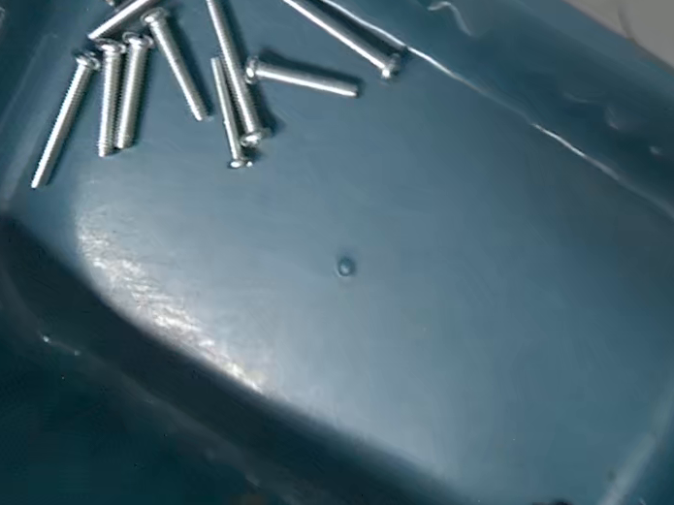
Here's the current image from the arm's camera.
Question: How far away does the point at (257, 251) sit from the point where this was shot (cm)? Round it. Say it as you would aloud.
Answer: twenty-one centimetres

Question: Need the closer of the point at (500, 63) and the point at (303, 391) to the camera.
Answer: the point at (500, 63)

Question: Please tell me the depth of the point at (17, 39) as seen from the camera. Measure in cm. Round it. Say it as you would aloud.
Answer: twenty centimetres

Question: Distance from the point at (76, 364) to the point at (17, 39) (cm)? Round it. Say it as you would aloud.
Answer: ten centimetres

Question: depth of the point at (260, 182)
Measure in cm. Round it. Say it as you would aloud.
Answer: twenty-one centimetres

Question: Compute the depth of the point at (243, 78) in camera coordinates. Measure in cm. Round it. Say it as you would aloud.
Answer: twenty centimetres

